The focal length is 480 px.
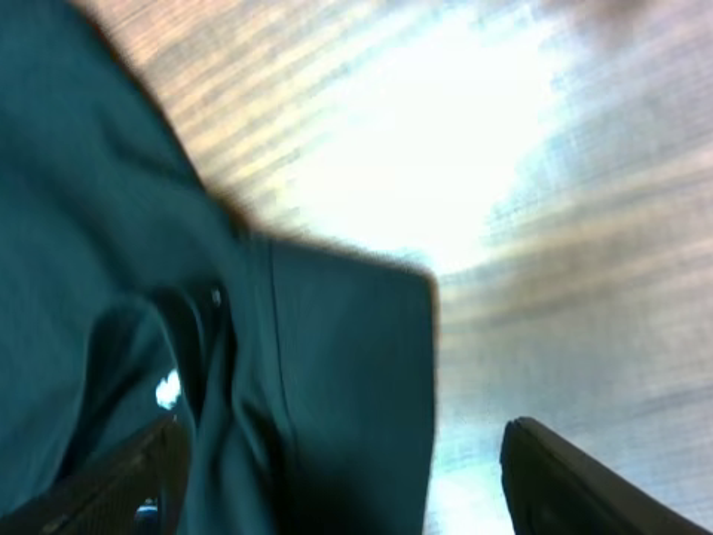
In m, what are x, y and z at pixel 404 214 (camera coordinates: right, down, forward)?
(0.018, -0.019, 0.178)

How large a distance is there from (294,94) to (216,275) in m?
0.080

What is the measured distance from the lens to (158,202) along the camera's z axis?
20.2 centimetres

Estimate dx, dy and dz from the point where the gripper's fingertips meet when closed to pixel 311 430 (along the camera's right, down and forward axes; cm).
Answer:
(-1.5, 3.0, 9.5)

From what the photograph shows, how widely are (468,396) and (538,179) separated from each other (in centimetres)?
8.2

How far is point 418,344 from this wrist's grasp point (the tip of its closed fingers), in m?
0.091

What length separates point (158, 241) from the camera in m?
0.207

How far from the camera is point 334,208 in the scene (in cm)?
18.5

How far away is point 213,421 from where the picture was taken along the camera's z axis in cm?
19.5

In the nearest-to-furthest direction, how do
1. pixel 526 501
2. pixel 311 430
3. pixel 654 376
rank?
pixel 526 501 < pixel 654 376 < pixel 311 430

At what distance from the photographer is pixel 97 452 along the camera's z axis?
22.5cm

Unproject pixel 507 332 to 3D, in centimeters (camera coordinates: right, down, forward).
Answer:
(5.4, 2.3, 17.4)

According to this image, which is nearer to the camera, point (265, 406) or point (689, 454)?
point (689, 454)

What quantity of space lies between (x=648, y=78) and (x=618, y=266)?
0.198 feet

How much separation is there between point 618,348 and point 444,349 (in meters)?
0.058

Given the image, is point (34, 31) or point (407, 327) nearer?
point (407, 327)

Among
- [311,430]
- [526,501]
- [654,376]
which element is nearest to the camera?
[526,501]

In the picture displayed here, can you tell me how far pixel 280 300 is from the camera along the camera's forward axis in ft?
0.622

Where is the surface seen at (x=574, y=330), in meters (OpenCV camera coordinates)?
(0.075, 0.022, 0.168)

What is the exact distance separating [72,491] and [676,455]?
7.12 inches

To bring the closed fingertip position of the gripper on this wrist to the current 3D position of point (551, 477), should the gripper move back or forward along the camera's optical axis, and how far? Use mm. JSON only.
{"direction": "back", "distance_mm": 20}

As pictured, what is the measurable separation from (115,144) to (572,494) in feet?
0.691

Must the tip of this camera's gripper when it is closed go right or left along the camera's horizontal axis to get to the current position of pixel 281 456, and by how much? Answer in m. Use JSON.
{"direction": "left", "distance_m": 0.028}

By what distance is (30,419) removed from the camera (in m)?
0.239

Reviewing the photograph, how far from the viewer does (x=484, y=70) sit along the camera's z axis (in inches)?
6.50

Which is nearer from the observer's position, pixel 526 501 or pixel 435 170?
pixel 526 501

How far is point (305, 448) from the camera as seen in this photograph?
0.192 meters
